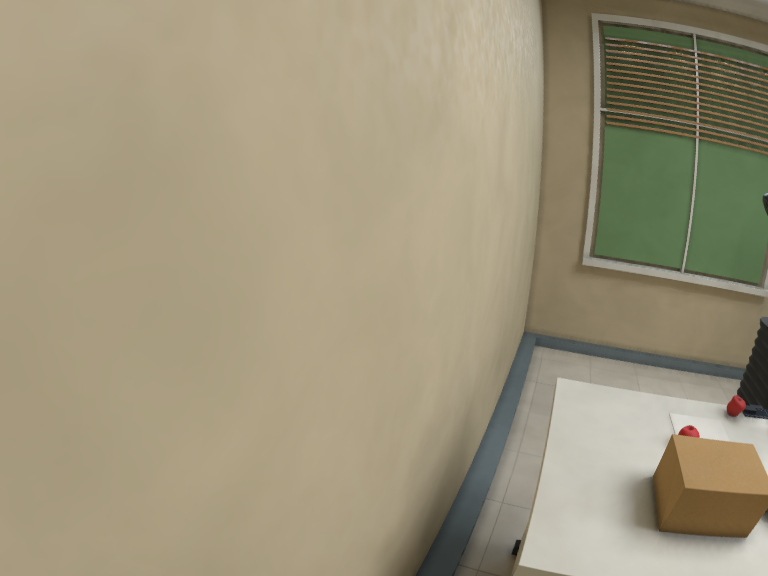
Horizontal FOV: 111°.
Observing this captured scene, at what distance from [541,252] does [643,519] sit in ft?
8.77

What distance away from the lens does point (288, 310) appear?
35.6 centimetres

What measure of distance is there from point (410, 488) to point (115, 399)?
78.0 cm

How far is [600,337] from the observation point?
2947 millimetres

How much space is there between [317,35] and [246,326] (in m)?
0.27

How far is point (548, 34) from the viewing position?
248.3 centimetres

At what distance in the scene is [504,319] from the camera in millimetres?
1816

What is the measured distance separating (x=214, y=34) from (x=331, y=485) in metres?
0.51

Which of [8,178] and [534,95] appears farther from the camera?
[534,95]

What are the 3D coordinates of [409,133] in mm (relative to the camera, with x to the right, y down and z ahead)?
(36, -220, 535)

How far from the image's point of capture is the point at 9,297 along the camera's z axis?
13.5 cm

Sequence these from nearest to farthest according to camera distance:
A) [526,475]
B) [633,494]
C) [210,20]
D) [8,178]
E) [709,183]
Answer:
[8,178]
[210,20]
[633,494]
[526,475]
[709,183]

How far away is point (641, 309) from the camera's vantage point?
2.73 m

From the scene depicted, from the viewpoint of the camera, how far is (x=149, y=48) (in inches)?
7.06

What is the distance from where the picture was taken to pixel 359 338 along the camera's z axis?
1.617 ft

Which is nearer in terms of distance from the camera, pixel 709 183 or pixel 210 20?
pixel 210 20

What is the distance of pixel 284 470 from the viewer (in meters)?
0.38

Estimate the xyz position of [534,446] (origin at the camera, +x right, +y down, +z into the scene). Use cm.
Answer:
(81.8, 86.2, 193.0)

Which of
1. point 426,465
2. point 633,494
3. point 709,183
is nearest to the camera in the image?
point 633,494

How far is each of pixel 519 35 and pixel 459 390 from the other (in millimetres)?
1459

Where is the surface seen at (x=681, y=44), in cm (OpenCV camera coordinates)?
(225.9, -184.9, 199.7)

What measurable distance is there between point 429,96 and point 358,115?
0.765 ft
